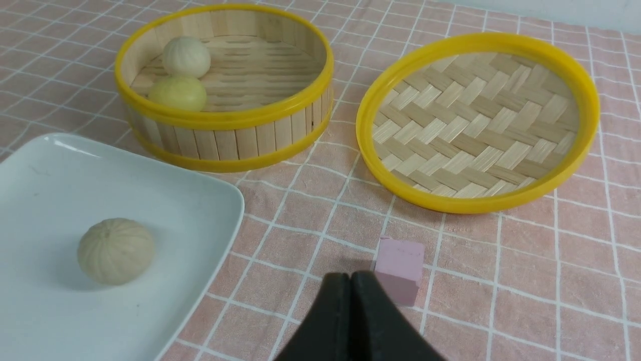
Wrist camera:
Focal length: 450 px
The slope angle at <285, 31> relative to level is 84 deg.
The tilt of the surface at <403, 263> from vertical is 90 deg.
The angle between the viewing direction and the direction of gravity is 45 deg.
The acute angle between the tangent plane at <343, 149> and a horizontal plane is 0 deg.
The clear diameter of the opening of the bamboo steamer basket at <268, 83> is 21.0 centimetres.
